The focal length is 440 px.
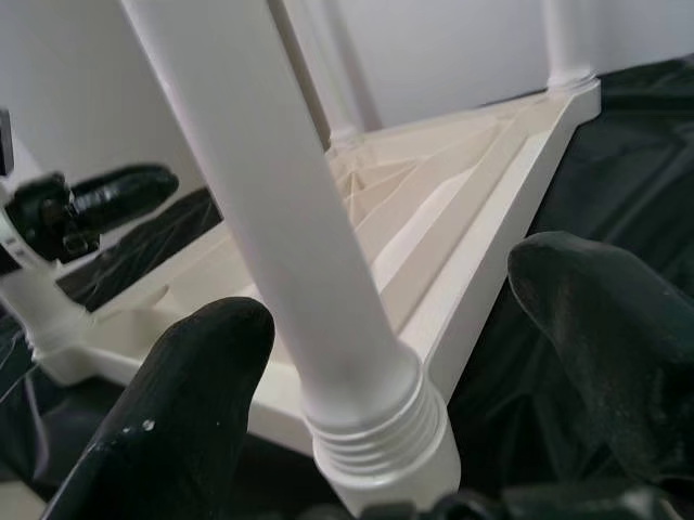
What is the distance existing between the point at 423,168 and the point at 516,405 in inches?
12.66

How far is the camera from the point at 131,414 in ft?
0.200

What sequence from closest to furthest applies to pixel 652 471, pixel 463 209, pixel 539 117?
pixel 652 471 < pixel 463 209 < pixel 539 117

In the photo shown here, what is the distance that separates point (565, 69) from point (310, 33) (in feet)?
1.231

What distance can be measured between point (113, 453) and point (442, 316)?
0.186 metres

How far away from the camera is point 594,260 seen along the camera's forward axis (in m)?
0.076

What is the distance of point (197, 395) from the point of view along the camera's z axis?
0.225 feet

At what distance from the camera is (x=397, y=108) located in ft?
2.526

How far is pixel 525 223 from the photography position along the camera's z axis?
31.3 cm

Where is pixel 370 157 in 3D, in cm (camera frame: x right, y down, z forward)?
(3.1, -13.6, 61.8)

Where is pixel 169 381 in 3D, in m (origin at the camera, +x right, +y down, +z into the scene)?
(-0.027, 0.019, 0.066)

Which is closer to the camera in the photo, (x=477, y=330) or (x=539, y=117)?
(x=477, y=330)

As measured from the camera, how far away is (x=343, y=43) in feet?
2.478

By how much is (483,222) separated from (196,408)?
26.4 cm

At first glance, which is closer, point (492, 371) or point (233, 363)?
point (233, 363)

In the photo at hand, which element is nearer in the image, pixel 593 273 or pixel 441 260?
pixel 593 273

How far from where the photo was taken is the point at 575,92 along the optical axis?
460 millimetres

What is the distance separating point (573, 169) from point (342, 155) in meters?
0.337

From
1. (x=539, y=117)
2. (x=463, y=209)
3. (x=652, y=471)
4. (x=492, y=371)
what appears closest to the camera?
(x=652, y=471)

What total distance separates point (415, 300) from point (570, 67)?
37.5 cm

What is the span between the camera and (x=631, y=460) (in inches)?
2.65

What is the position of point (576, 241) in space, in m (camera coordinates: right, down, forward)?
(0.044, -0.003, 0.085)

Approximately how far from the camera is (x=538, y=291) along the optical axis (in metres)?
0.092
